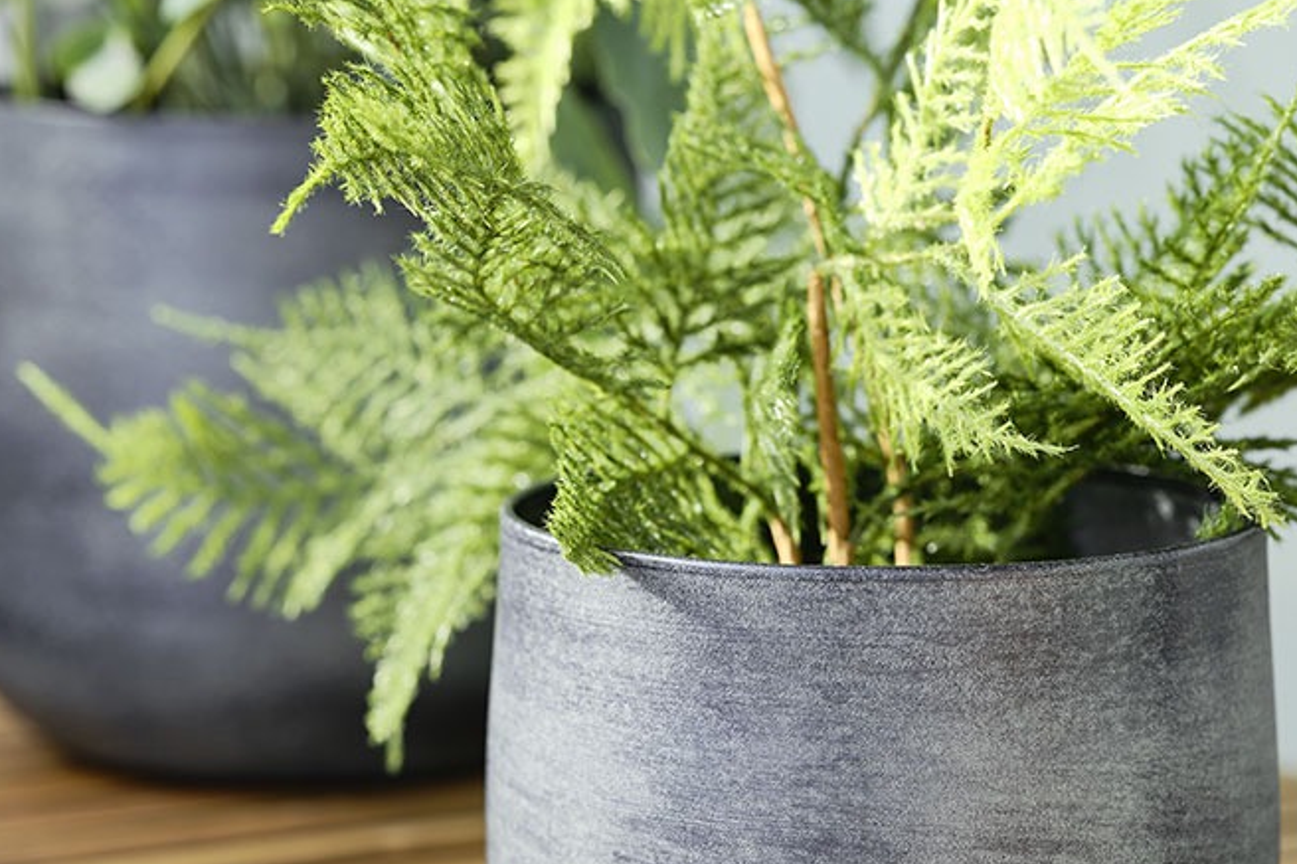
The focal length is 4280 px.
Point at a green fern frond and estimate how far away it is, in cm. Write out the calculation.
Position in the image: (443, 548)
Endpoints: (368, 730), (534, 382)
Size in pixels = sqrt((534 - 368)^2 + (730 - 382)^2) = 386 px
Physical size: about 10.5 cm
Distance from the camera = focal length * physical size / size in pixels = 4280 * 10.5 / 386 = 116.4 cm
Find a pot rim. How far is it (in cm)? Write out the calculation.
Position in the image: (904, 576)
Endpoints: (513, 540), (1266, 540)
Size in pixels = 1266 - 513 = 753 px
Physical size: about 17.6 cm
Distance from the camera = focal length * physical size / size in pixels = 4280 * 17.6 / 753 = 100.0 cm
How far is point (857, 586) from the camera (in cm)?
98.6
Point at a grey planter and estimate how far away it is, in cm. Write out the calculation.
Position in the image: (886, 817)
Endpoints: (489, 841), (1272, 799)
Size in pixels = sqrt((1272 - 489)^2 + (841 - 799)^2) = 784 px
Physical size: about 18.4 cm
Distance from the camera = focal length * physical size / size in pixels = 4280 * 18.4 / 784 = 100.4 cm
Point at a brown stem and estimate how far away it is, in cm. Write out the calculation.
Position in the image: (815, 315)
Endpoints: (752, 2), (843, 564)
Size in pixels = sqrt((843 - 752)^2 + (564 - 2)^2) = 569 px
Physical size: about 14.0 cm
Distance from the camera = focal length * physical size / size in pixels = 4280 * 14.0 / 569 = 105.3 cm
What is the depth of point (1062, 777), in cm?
99.5
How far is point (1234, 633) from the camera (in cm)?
102.5
